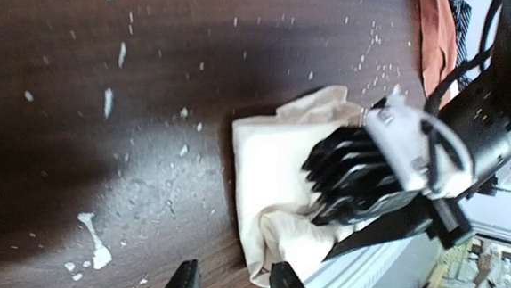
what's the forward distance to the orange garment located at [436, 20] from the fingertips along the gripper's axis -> ~0.322 meters
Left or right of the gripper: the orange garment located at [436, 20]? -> right
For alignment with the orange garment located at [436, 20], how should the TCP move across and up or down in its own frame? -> right: 0.288 meters and up: 0.071 meters
